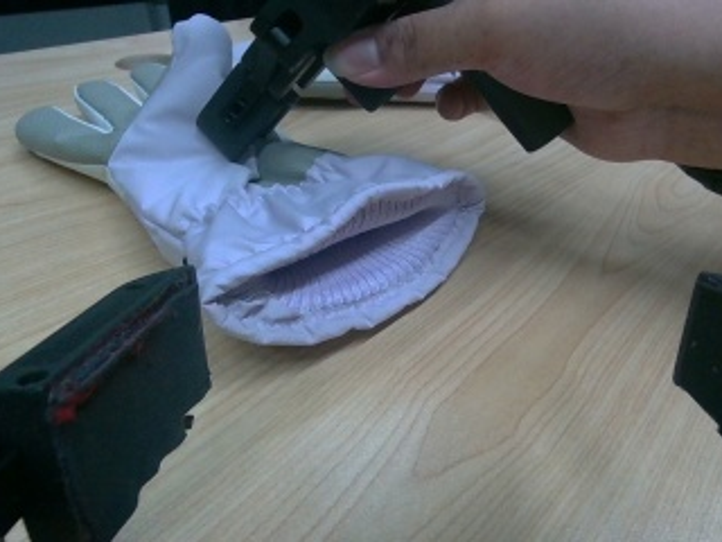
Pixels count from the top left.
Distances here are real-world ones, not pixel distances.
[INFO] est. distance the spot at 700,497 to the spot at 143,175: 0.223m
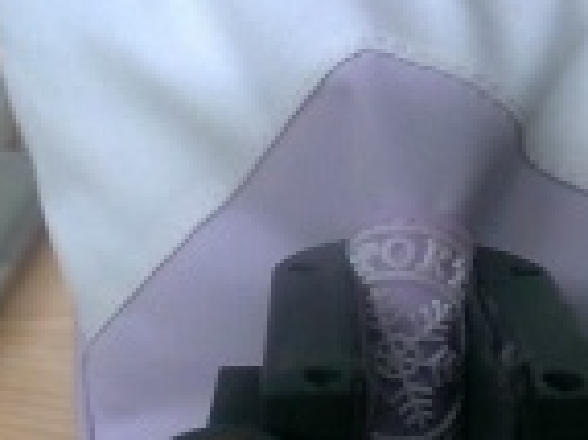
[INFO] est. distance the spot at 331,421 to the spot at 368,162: 0.034m
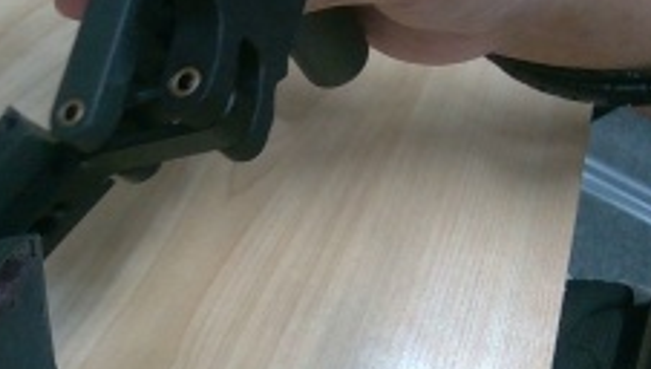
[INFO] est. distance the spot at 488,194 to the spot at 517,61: 0.061m
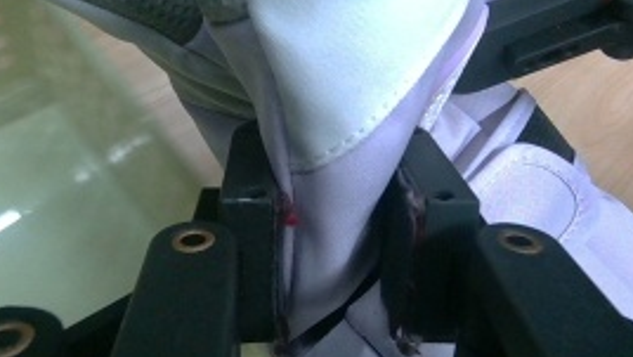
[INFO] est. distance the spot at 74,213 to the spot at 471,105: 0.210m
